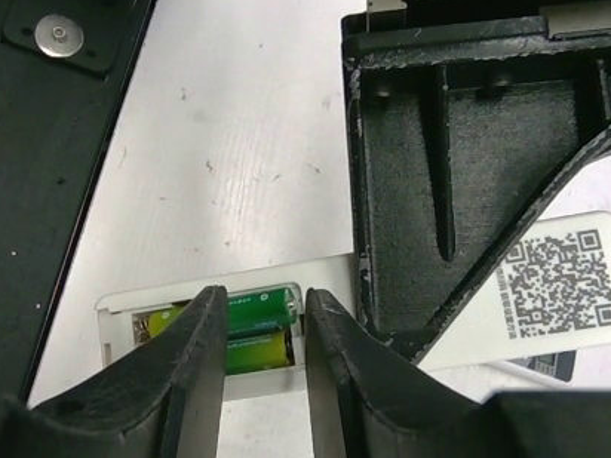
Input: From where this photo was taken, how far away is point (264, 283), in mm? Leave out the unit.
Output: 164
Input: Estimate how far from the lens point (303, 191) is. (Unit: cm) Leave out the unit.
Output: 41.6
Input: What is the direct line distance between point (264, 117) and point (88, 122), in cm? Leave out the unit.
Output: 12.1
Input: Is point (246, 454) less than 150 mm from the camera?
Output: No.
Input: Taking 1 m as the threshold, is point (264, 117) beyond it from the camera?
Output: No.
